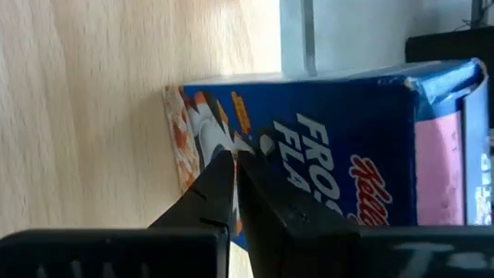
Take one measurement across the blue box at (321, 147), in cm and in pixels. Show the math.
Real span ≈ 12.5 cm
Edge pixels: (175, 153), (487, 141)
Apparent span = √((487 - 175)² + (153 - 141)²) = 312 px
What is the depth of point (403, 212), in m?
0.071
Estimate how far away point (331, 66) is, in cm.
167.0
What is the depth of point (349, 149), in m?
0.077
